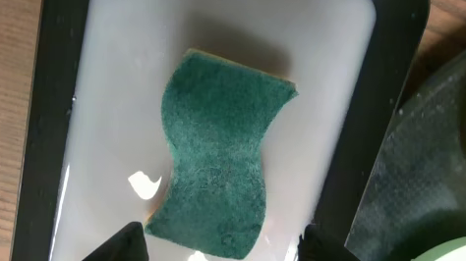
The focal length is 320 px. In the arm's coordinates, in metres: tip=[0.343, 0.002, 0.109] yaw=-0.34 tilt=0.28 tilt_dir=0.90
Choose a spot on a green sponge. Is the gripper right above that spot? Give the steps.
Green sponge: at (224, 100)
Where the gripper would land: (207, 156)
Gap right in the image ~ 0.009 m
Gap up in the image ~ 0.032 m
Image right, in the arm's axes = (cos(yaw), sin(yaw)) = (cos(-0.34), sin(-0.34)) = (0.943, -0.333)
Image up, in the arm's axes = (-sin(yaw), cos(yaw)) = (0.333, 0.943)
Move = gap right * image right + gap up * image up = 0.009 * (0.943, -0.333) + 0.032 * (0.333, 0.943) = (0.019, 0.027) m
Target = tip + move = (0.343, 0.002) + (0.019, 0.027) = (0.362, 0.029) m
Distance to move = sqrt(0.019**2 + 0.027**2) = 0.033 m
Lined up (within 0.02 m)? 0.033 >= 0.02, so no
